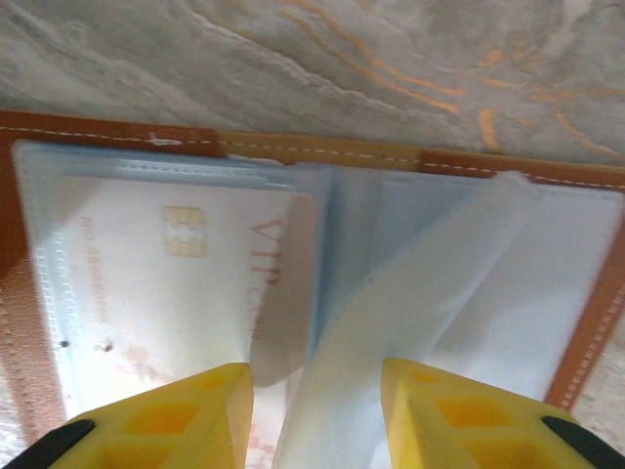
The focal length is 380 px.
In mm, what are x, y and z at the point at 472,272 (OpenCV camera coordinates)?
(40, 9, 95)

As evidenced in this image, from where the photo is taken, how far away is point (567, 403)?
11.9cm

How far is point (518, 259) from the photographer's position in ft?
0.317

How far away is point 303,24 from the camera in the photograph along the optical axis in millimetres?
77

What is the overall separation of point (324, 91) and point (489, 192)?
0.045 meters

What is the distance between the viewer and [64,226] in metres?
0.088

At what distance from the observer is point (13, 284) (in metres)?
0.095

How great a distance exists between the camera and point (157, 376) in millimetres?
103

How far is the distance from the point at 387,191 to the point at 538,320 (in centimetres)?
5.8

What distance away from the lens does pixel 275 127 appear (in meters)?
0.084

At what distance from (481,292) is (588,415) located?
2.64 inches

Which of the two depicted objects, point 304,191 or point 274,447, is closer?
point 304,191

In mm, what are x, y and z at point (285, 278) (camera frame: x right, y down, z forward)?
(-7, 11, 92)

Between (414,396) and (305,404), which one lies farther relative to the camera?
(305,404)

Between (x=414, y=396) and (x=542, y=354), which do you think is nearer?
(x=414, y=396)

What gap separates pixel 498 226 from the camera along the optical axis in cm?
9.2

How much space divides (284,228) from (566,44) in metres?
0.072

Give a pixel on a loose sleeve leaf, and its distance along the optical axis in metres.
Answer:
(391, 322), 0.097 metres
